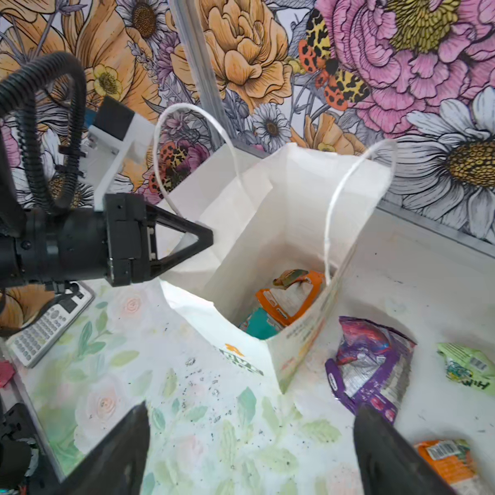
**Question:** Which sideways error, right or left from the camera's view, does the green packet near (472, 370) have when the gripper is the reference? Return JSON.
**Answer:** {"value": "right"}

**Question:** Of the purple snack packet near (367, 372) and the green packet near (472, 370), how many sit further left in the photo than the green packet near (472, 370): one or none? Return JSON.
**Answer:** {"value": "one"}

